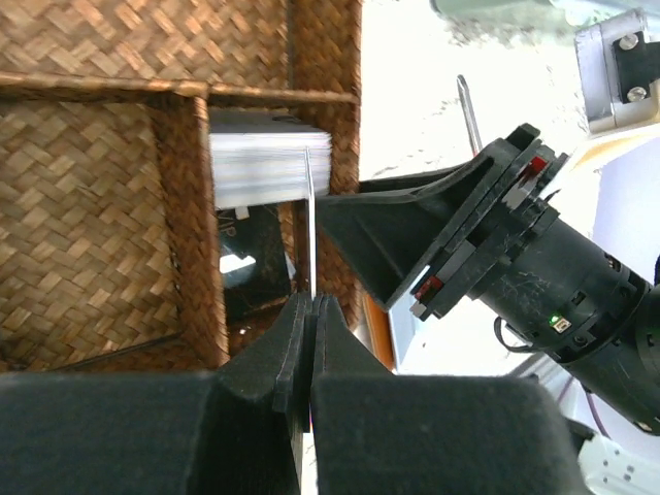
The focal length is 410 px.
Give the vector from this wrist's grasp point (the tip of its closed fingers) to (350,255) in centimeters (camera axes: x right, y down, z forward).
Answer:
(1.6, -1.7, 8.0)

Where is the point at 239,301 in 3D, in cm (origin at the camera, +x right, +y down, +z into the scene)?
(-6.8, 3.6, 29.5)

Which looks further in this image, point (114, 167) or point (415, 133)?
point (415, 133)

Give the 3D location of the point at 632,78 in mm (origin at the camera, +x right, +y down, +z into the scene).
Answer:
(109, -64, 146)

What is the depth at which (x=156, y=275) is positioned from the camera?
10.11 inches

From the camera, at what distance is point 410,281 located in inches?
7.74

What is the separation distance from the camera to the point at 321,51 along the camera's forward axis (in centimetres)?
25.1

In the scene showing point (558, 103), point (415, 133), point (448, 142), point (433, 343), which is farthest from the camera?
point (558, 103)

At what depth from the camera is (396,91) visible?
352 mm

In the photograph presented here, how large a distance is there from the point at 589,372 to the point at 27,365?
0.29 meters

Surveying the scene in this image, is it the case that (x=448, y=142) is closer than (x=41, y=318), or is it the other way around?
(x=41, y=318)

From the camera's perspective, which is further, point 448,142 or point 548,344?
point 448,142

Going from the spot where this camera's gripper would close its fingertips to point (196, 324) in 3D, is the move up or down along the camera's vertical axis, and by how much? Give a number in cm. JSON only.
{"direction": "down", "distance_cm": 2.4}

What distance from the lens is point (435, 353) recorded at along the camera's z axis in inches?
18.94

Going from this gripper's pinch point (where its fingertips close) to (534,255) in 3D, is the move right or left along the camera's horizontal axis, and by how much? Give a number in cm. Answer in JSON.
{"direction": "right", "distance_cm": 9.8}

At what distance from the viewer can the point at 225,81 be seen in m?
0.26

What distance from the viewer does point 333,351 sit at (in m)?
0.09

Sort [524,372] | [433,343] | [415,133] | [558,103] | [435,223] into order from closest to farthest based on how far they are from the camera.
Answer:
[435,223] < [415,133] < [433,343] < [558,103] < [524,372]

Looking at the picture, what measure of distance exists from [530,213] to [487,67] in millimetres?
327

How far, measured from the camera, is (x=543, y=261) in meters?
0.18

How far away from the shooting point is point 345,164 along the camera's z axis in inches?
9.73

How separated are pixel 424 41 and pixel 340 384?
0.39m

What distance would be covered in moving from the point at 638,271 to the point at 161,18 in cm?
79.9

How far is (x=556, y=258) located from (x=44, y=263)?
0.857 ft

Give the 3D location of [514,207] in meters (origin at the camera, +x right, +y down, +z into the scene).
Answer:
(0.073, -0.018, 0.163)

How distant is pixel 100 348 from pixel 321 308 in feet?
0.61

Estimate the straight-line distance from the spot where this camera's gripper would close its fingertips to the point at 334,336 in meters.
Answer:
0.05
